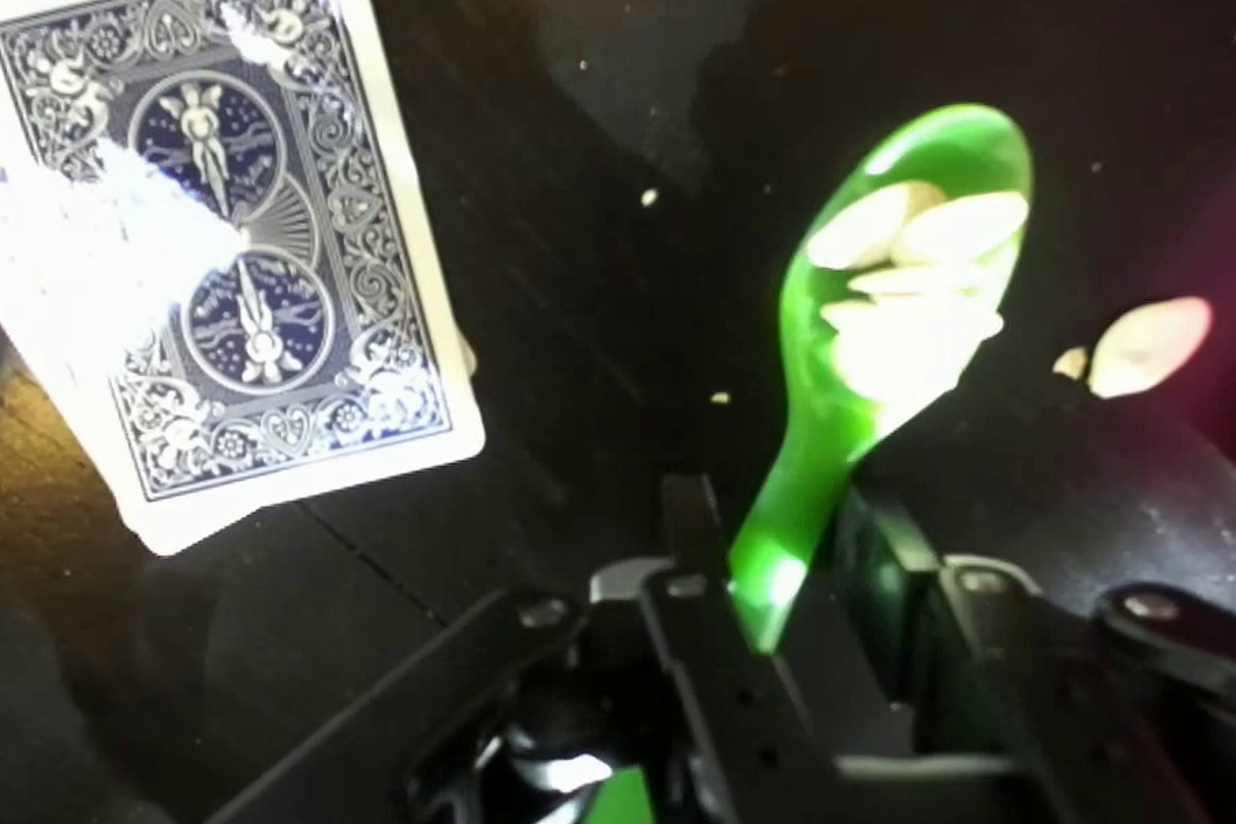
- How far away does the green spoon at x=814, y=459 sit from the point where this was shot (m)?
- 0.157m.
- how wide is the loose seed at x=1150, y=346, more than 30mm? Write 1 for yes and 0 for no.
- 0
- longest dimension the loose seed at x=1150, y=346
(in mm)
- 23mm.
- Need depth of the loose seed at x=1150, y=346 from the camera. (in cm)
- 17.0cm.
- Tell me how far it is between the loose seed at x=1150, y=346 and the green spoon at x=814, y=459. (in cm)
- 6.4cm.
